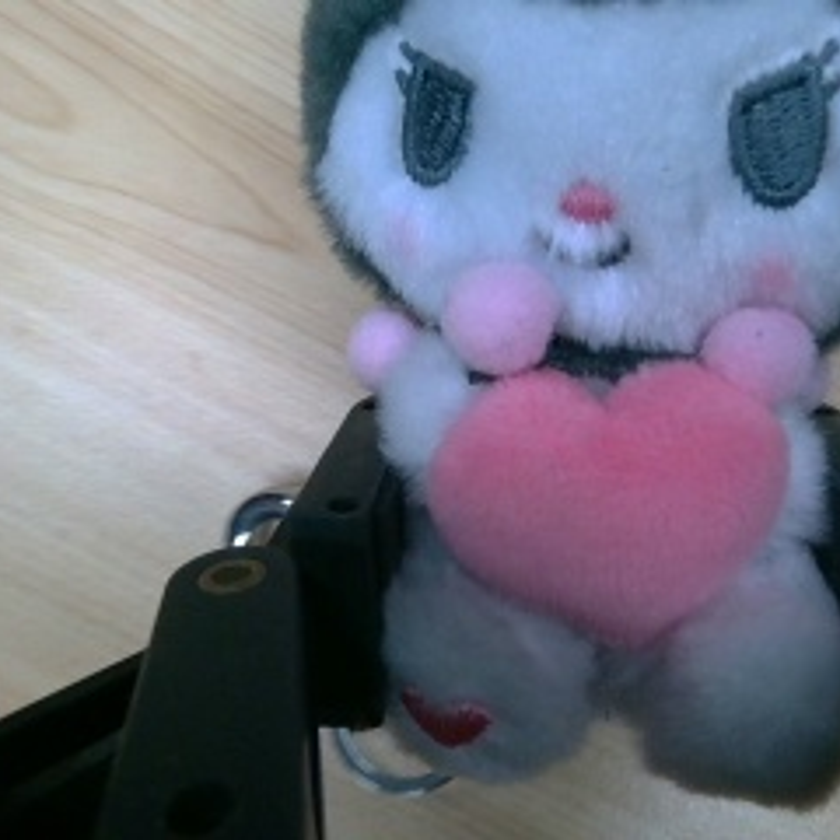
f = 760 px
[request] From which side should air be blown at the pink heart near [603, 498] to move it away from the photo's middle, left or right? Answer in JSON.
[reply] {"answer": "left"}
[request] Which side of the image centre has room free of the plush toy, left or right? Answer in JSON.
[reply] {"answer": "left"}
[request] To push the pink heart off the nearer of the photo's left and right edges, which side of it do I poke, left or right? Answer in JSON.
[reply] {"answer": "left"}
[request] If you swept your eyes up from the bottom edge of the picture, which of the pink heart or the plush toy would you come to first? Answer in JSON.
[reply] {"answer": "the pink heart"}
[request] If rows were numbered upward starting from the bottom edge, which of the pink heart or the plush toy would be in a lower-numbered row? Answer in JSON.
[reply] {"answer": "the pink heart"}
